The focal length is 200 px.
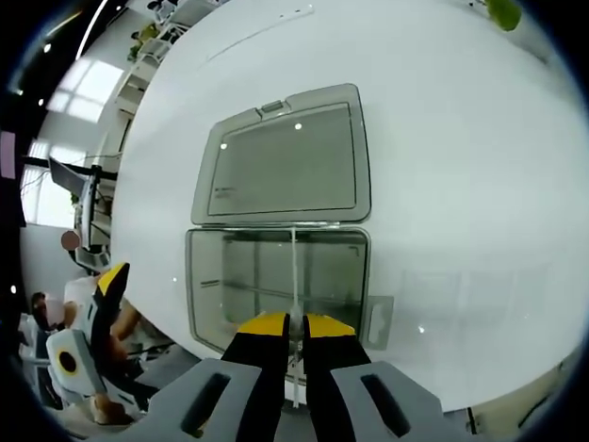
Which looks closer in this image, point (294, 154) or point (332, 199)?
point (332, 199)

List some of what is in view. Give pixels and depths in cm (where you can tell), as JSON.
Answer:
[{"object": "clear divider", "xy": [294, 268]}, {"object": "box", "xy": [206, 278], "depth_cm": 18.9}]

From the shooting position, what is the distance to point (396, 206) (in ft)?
0.46

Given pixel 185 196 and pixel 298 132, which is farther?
pixel 185 196

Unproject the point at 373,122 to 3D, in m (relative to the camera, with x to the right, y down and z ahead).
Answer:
(0.071, -0.089, 0.153)

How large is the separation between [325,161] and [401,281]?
0.11m

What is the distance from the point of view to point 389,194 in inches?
5.67

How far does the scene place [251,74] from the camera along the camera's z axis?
0.757 ft

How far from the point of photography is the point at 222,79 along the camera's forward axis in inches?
10.29

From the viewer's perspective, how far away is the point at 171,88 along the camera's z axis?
378 mm

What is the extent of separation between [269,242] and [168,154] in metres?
0.28

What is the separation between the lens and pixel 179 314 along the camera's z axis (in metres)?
0.25

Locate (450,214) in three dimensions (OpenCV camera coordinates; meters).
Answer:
(0.122, -0.006, 0.120)

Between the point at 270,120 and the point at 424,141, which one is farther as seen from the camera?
the point at 270,120

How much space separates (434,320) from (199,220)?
0.23 meters

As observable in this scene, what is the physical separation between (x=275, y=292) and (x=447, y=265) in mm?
152

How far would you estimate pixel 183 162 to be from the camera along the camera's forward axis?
0.27m

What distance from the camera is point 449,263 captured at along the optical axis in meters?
0.12
